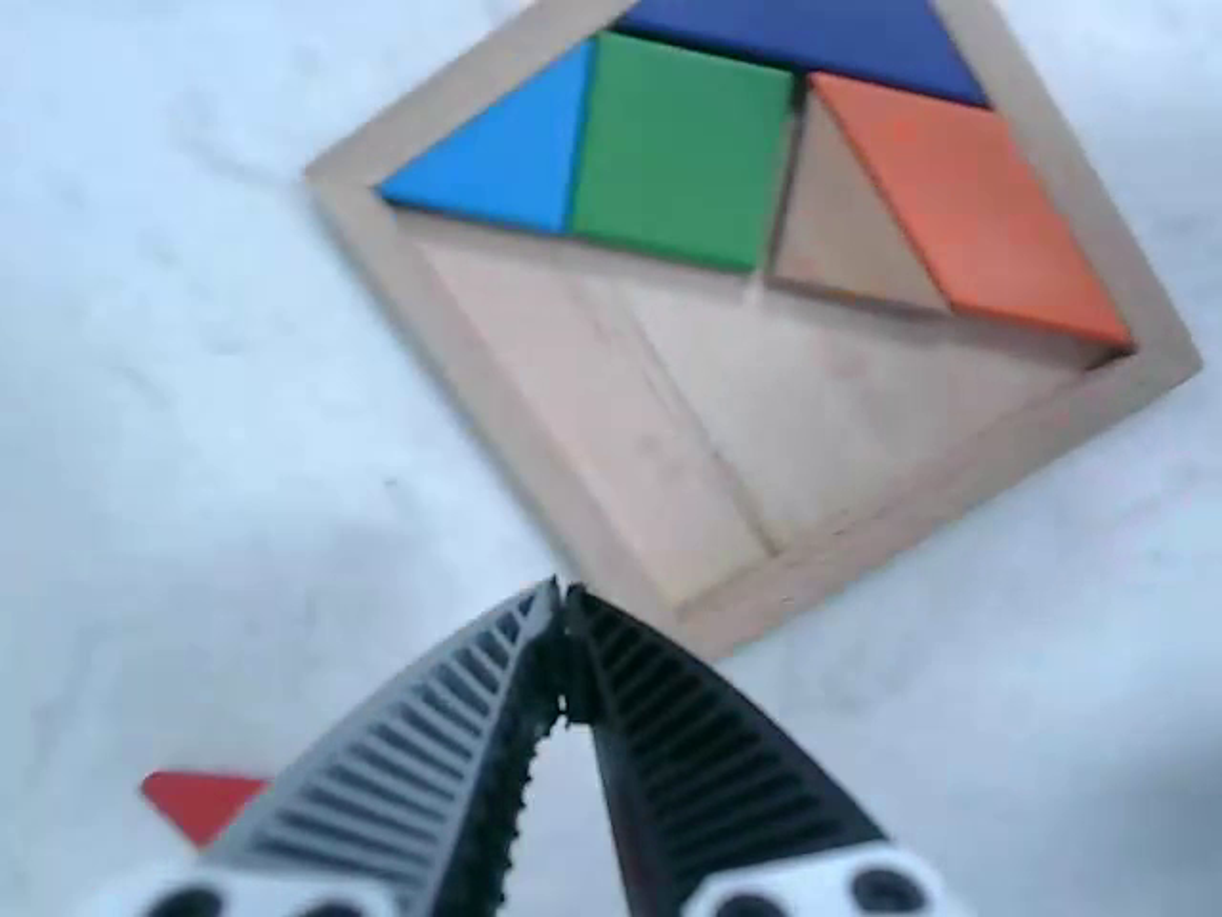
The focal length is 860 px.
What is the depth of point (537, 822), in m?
0.187
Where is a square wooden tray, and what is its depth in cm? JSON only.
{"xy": [480, 392], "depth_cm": 16.4}
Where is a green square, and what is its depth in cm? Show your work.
Pixel: (678, 151)
Edge pixels: (584, 133), (779, 173)
Apparent span = sqrt((779 - 584)^2 + (173 - 133)^2) = 199 px
Real span ≈ 3.6 cm
Distance = focal length * real span / apparent span = 860 * 3.6 / 199 = 15.6 cm
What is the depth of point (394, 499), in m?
0.177
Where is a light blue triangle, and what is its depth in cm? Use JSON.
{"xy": [501, 161], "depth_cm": 15.6}
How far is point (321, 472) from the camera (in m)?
0.176
